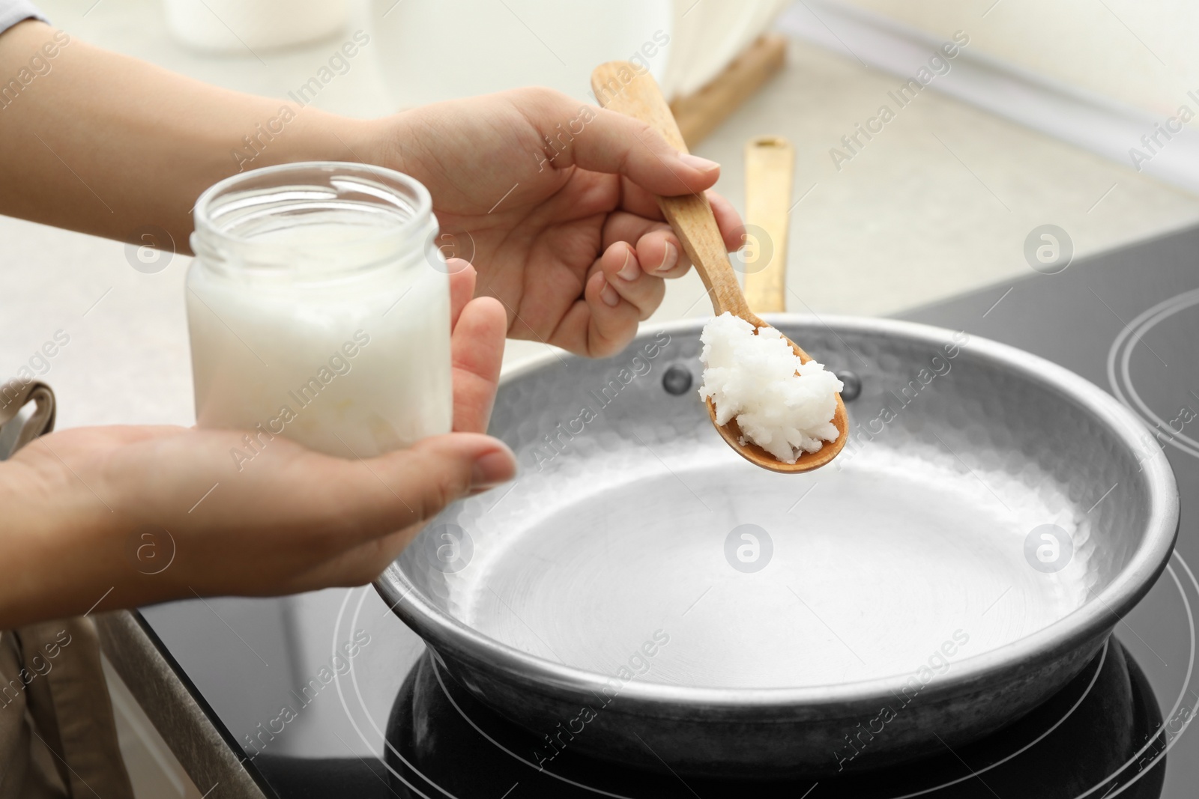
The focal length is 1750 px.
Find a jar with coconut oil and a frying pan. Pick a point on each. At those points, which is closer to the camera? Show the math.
Jar with coconut oil: at (321, 311), depth ≈ 43.0 cm
Frying pan: at (789, 564), depth ≈ 56.0 cm
Depths: 43.0 < 56.0
Closer: jar with coconut oil
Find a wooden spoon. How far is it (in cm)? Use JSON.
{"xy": [703, 248], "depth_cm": 59.2}
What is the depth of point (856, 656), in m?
0.52
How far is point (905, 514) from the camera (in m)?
0.58
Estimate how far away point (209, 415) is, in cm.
45.3
